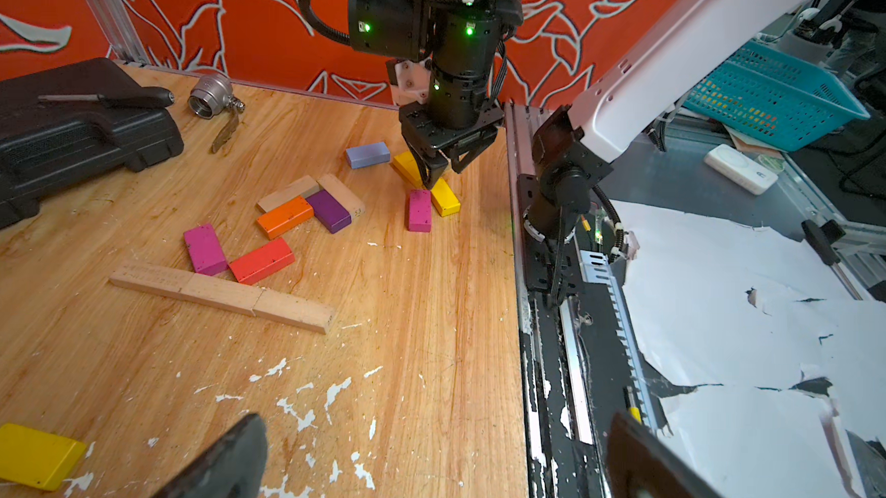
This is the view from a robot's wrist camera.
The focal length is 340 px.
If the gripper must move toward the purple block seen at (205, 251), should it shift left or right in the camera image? left
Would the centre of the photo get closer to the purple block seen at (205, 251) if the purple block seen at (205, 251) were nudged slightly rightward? yes
